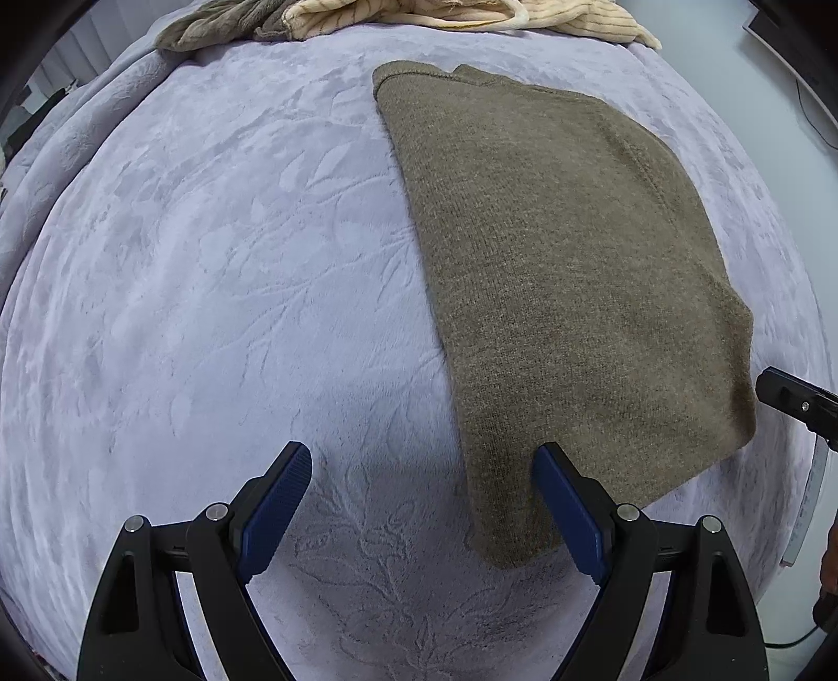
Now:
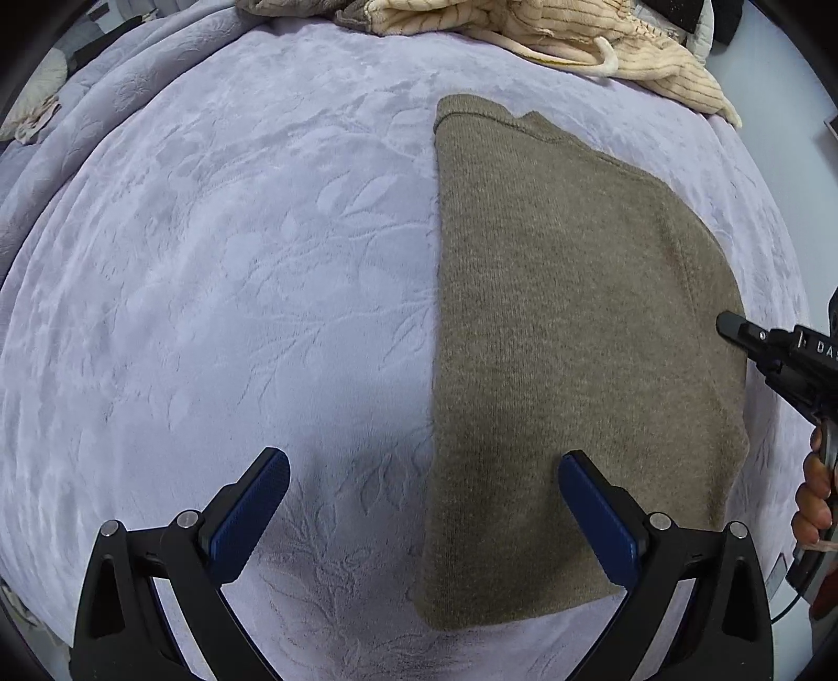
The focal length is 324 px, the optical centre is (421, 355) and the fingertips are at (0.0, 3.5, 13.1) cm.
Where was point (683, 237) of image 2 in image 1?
[629, 138]
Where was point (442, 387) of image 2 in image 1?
[441, 301]
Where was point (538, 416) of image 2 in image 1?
[541, 295]
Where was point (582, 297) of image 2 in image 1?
[549, 190]
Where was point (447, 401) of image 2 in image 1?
[448, 311]
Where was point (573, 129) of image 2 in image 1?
[501, 73]
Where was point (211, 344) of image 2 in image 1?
[202, 337]
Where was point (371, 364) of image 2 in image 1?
[366, 307]
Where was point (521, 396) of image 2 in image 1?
[518, 280]
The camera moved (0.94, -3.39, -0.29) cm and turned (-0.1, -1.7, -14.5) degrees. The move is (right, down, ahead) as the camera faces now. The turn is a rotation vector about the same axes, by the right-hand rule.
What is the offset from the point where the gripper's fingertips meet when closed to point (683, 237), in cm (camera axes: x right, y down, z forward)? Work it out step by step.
Same point in image 1: (629, 138)
Lens distortion: too large to triangulate
Depth by eye ≈ 17.3 cm
Right of the camera ≈ 19.9 cm
Down from the camera ≈ -9.0 cm
Offset = (right, down, depth) - fingertips = (19.9, -9.0, 17.3) - (0.0, 3.5, 13.1) = (19.9, -12.5, 4.2) cm
Between the fingers? no
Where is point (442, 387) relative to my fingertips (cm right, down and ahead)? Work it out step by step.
Same point in image 1: (441, 301)
Lens distortion: small
Corrected for the turn = (441, 301) rotated by (0.1, 1.7, 14.5) degrees = (464, 308)
Parallax in y = 308 - 387 = -79 px
Pixels from centre = 308 - 355 = -47 px
Depth = (focal length * move down - pixels from centre * move ahead) / parallax = (324 * (-3.39) - (-47) * (-0.29)) / (-79) = (-1098.36 - 13.63) / (-79) = -1111.99 / (-79) = 14.1 cm
Right of the camera = (x - centre x) * depth / focal length = (442 - 421) * 14.1 / 324 = 0.9 cm
Down from the camera = (y - centre y) * depth / focal length = (387 - 355) * 14.1 / 324 = 1.4 cm
Offset = (right, down, depth) - fingertips = (0.9, 1.4, 14.1) - (0.0, 3.5, 13.1) = (0.9, -2.1, 1.0) cm
Between the fingers? no
